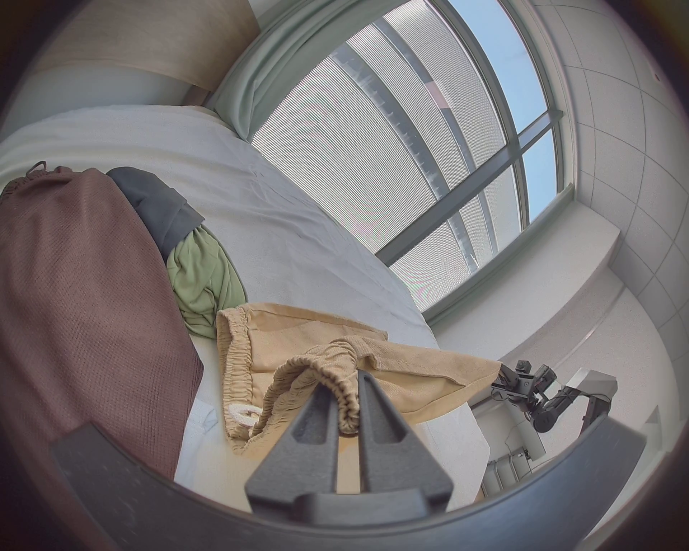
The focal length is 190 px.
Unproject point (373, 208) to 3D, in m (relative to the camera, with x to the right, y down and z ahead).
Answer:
(0.214, -0.496, 1.320)

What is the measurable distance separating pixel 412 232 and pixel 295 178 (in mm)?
987

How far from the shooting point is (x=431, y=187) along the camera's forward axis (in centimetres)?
129.1

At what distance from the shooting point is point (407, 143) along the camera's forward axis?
102.9cm

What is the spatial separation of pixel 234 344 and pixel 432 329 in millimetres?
2241

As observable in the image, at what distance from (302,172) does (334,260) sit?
729mm

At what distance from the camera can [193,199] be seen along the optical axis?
10.07 inches

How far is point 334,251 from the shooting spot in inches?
27.99

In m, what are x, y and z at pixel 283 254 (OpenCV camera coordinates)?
(-0.137, -0.047, 0.402)

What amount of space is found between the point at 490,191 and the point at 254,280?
6.225 ft

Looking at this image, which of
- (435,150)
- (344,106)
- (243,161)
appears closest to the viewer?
(243,161)

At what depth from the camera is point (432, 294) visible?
1938 mm

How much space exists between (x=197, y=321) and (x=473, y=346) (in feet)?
7.35

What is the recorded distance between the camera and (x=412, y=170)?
45.93 inches

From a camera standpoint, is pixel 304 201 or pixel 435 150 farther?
pixel 435 150

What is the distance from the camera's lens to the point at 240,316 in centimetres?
19.3

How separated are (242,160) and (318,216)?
419mm

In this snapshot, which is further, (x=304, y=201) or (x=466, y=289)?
(x=466, y=289)

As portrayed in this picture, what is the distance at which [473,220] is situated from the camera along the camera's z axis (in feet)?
4.71

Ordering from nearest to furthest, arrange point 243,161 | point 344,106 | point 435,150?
1. point 243,161
2. point 344,106
3. point 435,150

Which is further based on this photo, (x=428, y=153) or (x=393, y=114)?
(x=428, y=153)

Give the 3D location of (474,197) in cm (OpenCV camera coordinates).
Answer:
(109.8, -66.4, 129.3)

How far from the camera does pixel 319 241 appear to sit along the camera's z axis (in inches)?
25.41
